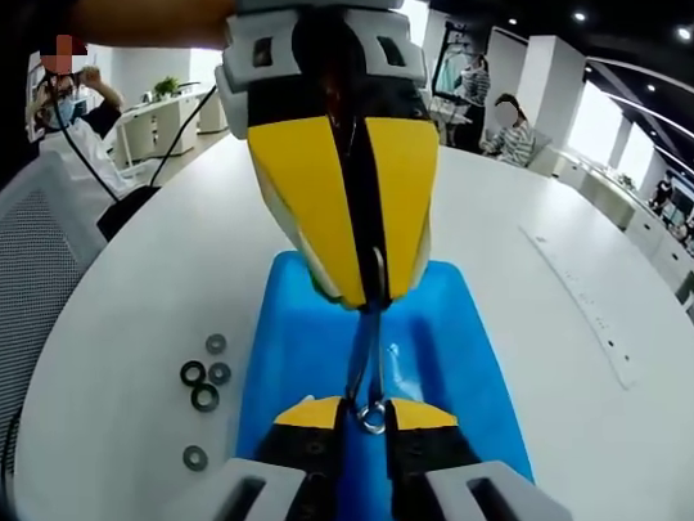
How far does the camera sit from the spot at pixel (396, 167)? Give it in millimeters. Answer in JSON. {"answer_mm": 64}
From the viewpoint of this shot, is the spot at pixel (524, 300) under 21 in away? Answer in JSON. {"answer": true}
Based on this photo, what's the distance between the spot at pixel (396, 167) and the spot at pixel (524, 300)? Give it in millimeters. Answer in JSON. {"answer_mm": 250}
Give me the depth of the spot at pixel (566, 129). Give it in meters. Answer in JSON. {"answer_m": 2.766}
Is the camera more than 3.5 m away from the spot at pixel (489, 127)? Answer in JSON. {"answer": false}
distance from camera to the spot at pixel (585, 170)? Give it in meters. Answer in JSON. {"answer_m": 1.837}
